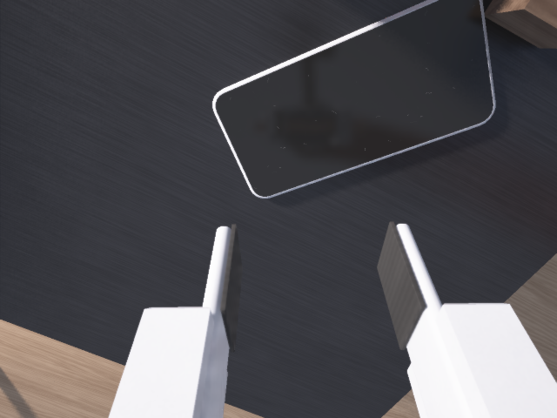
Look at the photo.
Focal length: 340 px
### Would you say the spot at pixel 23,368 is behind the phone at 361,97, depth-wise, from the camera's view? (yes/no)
Yes

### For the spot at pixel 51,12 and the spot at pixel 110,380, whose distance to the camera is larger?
The spot at pixel 110,380

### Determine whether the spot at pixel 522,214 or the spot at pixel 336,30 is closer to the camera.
The spot at pixel 336,30

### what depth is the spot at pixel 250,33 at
0.182 m

